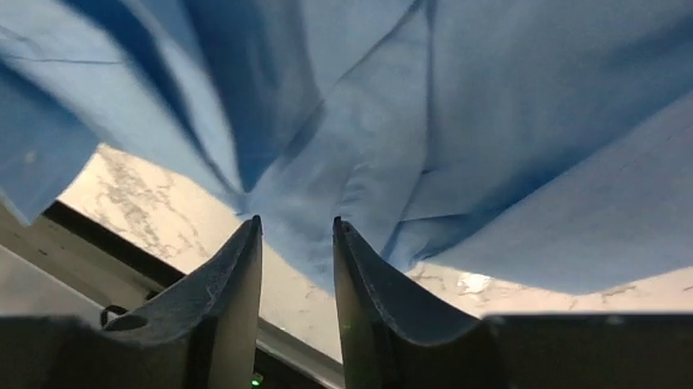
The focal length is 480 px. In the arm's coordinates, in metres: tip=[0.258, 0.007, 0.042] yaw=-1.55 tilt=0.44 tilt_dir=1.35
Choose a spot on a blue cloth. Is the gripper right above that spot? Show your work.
Blue cloth: at (463, 56)
Going straight down, the gripper lands at: (333, 168)
Error right in the picture ~ 0.034 m
Error up in the picture ~ 0.053 m
Picture right, in the arm's axes = (cos(yaw), sin(yaw)) = (cos(-1.55), sin(-1.55)) = (0.021, -1.000)
Picture up, in the arm's axes = (-sin(yaw), cos(yaw)) = (1.000, 0.021)
Move = error right * picture right + error up * picture up = 0.034 * (0.021, -1.000) + 0.053 * (1.000, 0.021) = (0.054, -0.033) m
Goal = tip + move = (0.258, 0.007) + (0.054, -0.033) = (0.312, -0.026) m
Distance to move = sqrt(0.054**2 + (-0.033)**2) = 0.063 m
Lined up (within 0.02 m)? 0.063 >= 0.02, so no
